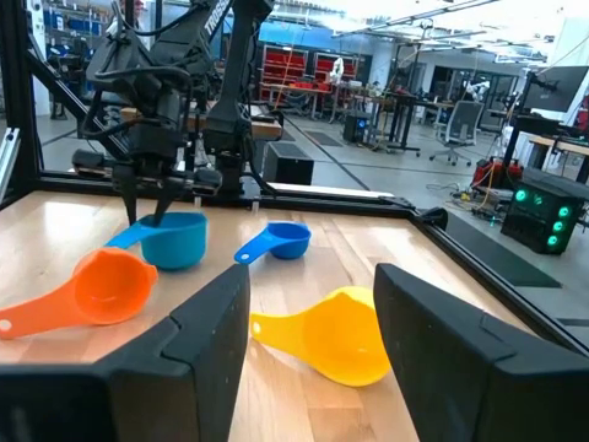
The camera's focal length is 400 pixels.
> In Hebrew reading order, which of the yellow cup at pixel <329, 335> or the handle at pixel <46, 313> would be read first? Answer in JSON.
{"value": "the yellow cup"}
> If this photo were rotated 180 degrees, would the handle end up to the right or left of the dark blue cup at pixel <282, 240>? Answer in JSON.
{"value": "right"}
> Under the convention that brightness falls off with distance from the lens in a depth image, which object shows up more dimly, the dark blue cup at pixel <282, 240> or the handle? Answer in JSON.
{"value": "the dark blue cup"}
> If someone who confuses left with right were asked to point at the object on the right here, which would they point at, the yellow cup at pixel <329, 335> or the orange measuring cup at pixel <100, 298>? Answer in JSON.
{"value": "the orange measuring cup"}
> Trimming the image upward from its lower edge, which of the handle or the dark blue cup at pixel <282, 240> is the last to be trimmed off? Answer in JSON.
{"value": "the dark blue cup"}
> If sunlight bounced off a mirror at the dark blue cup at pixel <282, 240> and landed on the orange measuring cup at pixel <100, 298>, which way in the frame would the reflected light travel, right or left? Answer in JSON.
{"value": "left"}
